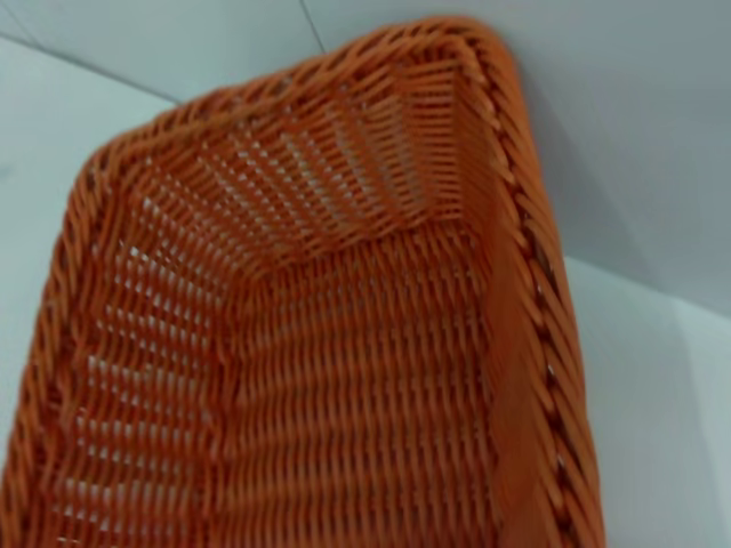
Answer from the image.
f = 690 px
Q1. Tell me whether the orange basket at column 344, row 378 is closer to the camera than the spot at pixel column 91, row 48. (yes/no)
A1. Yes.

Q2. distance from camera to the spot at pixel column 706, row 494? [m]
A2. 0.268 m.

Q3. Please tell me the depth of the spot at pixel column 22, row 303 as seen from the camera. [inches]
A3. 17.5 in.

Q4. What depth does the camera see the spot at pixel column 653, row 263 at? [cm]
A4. 30.3 cm.

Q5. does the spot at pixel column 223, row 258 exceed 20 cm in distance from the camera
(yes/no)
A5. Yes.

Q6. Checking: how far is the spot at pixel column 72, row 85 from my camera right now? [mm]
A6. 565 mm.

